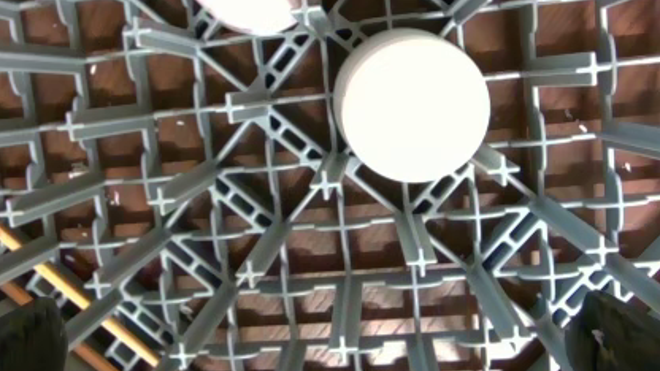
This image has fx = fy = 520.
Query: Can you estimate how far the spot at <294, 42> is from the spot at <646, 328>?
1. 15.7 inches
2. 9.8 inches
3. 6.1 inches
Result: 2.
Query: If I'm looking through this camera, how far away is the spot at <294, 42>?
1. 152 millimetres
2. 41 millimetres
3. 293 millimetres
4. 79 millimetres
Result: 3.
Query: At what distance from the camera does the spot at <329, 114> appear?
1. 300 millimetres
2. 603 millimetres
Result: 1.
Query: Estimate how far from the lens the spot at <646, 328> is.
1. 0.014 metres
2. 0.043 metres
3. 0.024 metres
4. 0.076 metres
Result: 4.
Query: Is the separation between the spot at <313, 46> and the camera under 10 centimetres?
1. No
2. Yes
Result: 1.
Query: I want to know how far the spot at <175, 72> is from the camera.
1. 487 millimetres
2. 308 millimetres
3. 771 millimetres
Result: 2.
